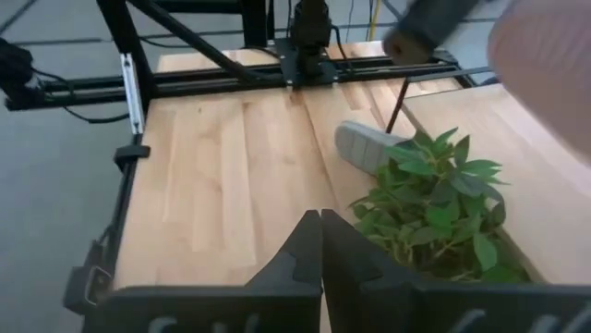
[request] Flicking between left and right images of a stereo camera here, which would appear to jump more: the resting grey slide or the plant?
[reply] the plant
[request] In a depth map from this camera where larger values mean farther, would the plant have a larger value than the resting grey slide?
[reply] no
